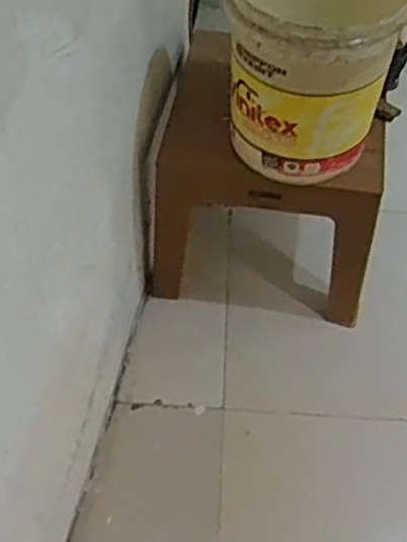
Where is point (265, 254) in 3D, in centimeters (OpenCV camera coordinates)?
(16.4, -4.5, 188.9)

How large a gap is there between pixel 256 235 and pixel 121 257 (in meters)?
0.546

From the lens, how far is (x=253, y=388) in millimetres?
1622

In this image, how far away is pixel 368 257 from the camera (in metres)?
1.530

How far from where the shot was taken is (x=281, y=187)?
138.7 centimetres

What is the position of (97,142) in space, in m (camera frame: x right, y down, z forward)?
(-0.166, -0.202, 1.105)

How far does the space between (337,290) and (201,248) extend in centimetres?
33.4

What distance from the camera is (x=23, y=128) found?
2.687ft

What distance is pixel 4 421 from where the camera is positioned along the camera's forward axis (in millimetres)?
937

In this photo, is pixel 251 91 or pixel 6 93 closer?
pixel 6 93

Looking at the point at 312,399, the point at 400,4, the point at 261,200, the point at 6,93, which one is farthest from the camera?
the point at 312,399

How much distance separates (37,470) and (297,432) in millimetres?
681

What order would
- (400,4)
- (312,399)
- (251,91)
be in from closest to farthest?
1. (400,4)
2. (251,91)
3. (312,399)

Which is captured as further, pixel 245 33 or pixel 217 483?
pixel 217 483

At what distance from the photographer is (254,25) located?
1102mm

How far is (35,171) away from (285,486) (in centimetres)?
98.0

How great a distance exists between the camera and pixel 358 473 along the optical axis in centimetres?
157.2

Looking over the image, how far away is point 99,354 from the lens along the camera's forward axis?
139.1 cm

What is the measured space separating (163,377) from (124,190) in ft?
1.622

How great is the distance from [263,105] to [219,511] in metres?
0.843

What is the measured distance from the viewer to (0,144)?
768 millimetres

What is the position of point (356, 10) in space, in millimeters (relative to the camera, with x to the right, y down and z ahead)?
(244, -415, 1129)

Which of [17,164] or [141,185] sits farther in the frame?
[141,185]
